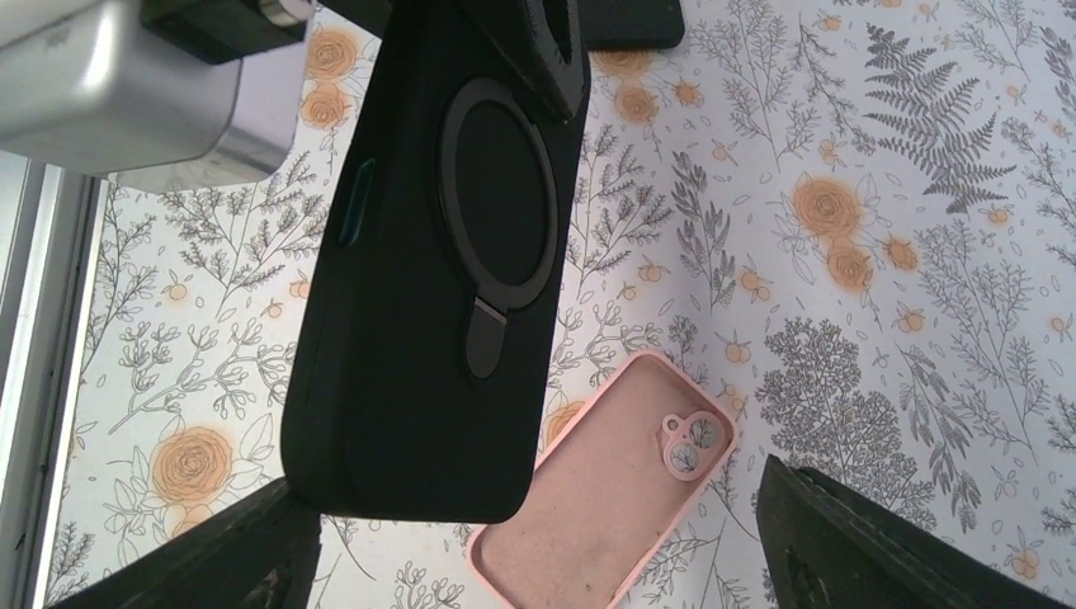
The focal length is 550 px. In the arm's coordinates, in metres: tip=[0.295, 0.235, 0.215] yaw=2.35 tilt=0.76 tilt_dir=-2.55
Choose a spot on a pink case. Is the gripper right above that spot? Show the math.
Pink case: pixel (626, 466)
Going straight down, the gripper lands at: (523, 495)
Error right in the picture ≈ 0.071 m
Error up in the picture ≈ 0.010 m
Picture right, in the arm's axes = (cos(yaw), sin(yaw)) = (cos(2.35), sin(2.35)) = (-0.703, 0.711)
Picture up, in the arm's axes = (-sin(yaw), cos(yaw)) = (-0.711, -0.703)
Move = error right × picture right + error up × picture up = 0.071 × (-0.703, 0.711) + 0.010 × (-0.711, -0.703) = (-0.057, 0.043) m
New position = tip + move = (0.295, 0.235) + (-0.057, 0.043) = (0.238, 0.278) m
Length of the move = √((-0.057)² + 0.043²) = 0.071 m
Lined up (within 0.02 m)? 0.071 ≥ 0.02, so no
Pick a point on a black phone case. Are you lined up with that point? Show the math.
Black phone case: pixel (409, 434)
Going straight down, the gripper lands at: (523, 495)
Error right in the picture ≈ -0.026 m
Error up in the picture ≈ 0.012 m
Picture right, in the arm's axes = (cos(yaw), sin(yaw)) = (cos(2.35), sin(2.35)) = (-0.703, 0.711)
Picture up, in the arm's axes = (-sin(yaw), cos(yaw)) = (-0.711, -0.703)
Move = error right × picture right + error up × picture up = -0.026 × (-0.703, 0.711) + 0.012 × (-0.711, -0.703) = (0.010, -0.027) m
New position = tip + move = (0.295, 0.235) + (0.010, -0.027) = (0.305, 0.208) m
Length of the move = √(0.010² + (-0.027)²) = 0.029 m
Lined up (within 0.02 m)? 0.029 ≥ 0.02, so no
